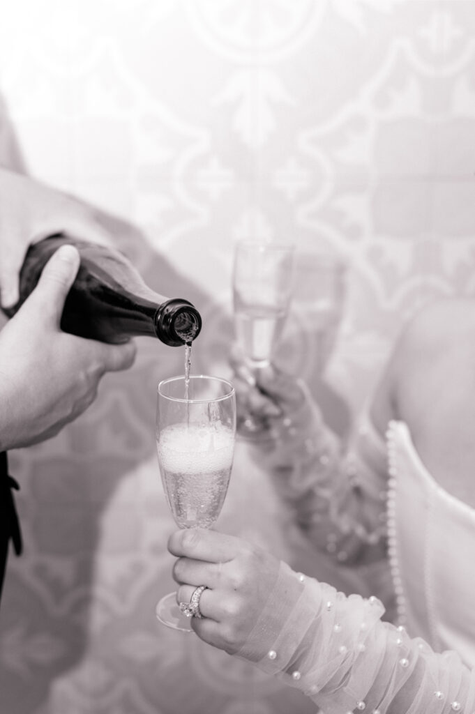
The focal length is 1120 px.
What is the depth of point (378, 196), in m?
1.218
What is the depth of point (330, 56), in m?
1.169
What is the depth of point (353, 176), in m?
1.208
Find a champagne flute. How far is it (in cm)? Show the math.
Position in the image: (194, 458)
Edges: (177, 627), (201, 375)
Apparent size = √((201 − 177)² + (627 − 375)²) = 253 px
Actual size ≈ 19.5 cm
Depth = focal length × actual size / apparent size = 1120 × 19.5 / 253 = 86.3 cm
